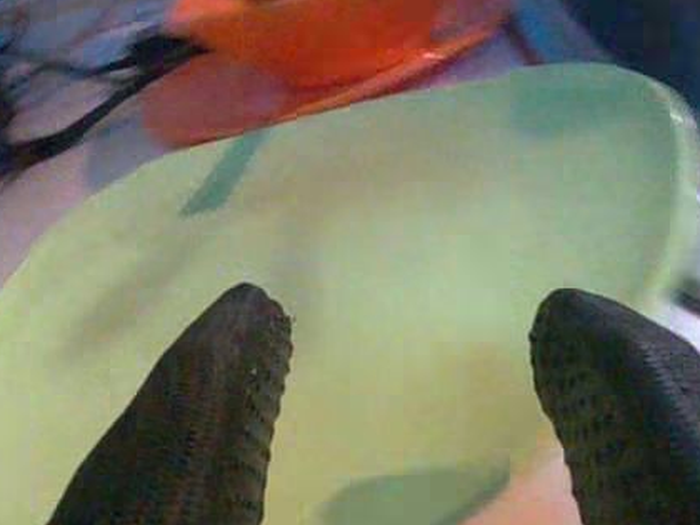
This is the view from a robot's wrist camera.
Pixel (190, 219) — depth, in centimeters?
around 26.4 cm

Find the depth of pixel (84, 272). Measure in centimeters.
around 25.6 cm

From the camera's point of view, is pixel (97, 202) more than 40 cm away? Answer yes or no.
no

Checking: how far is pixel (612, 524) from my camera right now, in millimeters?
around 76 mm

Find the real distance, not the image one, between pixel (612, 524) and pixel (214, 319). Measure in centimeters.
around 5.5 cm

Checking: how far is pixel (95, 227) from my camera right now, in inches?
around 10.7 in

